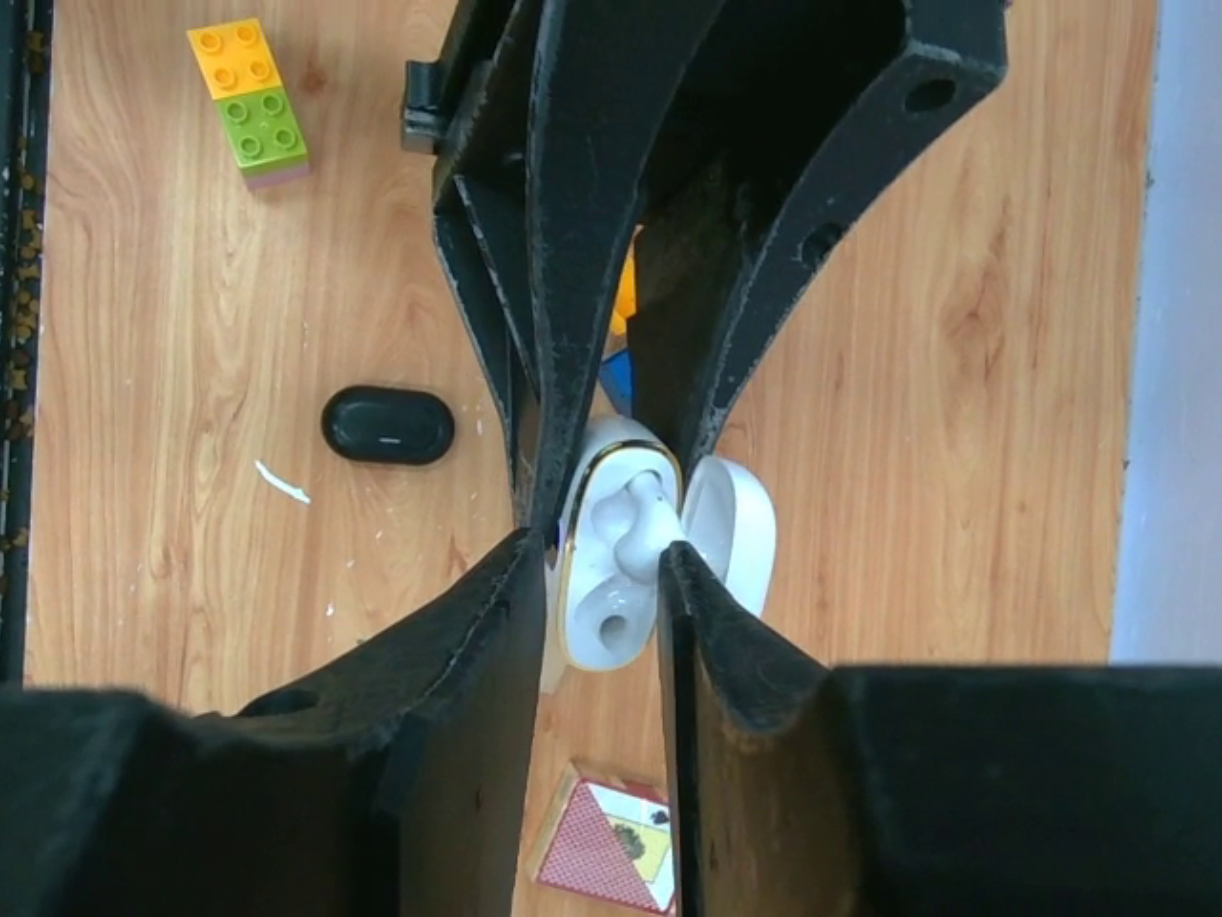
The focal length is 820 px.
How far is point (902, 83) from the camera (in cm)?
12.0
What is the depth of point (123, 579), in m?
0.401
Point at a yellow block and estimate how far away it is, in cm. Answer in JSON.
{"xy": [237, 65], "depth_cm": 37.6}
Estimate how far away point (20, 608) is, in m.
0.389
